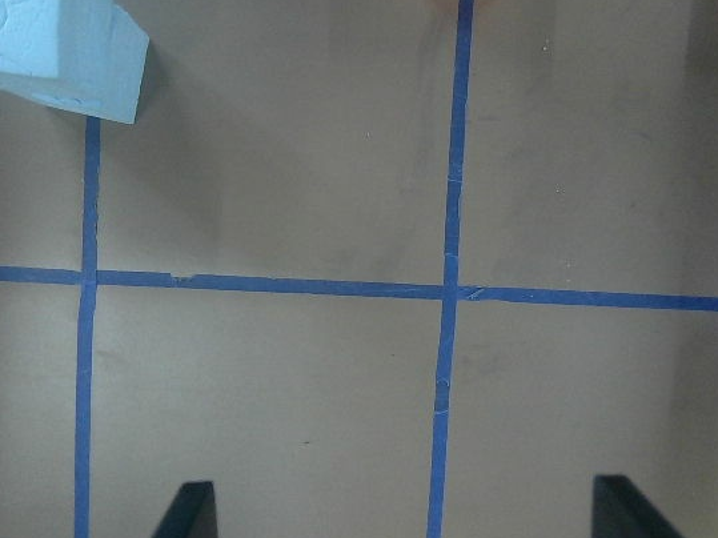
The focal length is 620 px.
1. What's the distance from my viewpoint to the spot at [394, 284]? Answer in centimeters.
42.5 cm.
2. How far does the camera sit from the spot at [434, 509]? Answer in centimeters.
43.8 cm.
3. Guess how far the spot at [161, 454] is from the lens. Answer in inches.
16.8 in.
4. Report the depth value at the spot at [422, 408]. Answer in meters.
0.432 m.
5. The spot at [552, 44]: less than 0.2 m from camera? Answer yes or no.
No.
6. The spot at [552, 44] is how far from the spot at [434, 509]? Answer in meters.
0.331 m.
